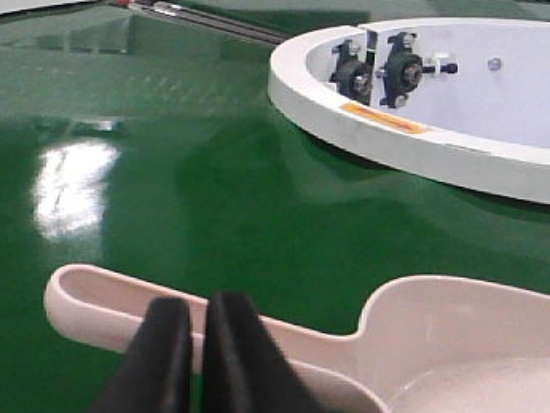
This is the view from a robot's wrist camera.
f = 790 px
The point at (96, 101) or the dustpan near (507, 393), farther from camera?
The point at (96, 101).
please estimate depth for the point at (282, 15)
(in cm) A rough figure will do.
Approximately 132 centimeters.
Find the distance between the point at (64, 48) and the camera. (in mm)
Approximately 990 millimeters.
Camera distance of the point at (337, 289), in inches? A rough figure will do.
Approximately 19 inches.
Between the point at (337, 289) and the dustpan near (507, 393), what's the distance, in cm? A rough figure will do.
Approximately 12 centimeters.
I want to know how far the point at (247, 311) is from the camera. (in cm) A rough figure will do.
Approximately 11 centimeters.
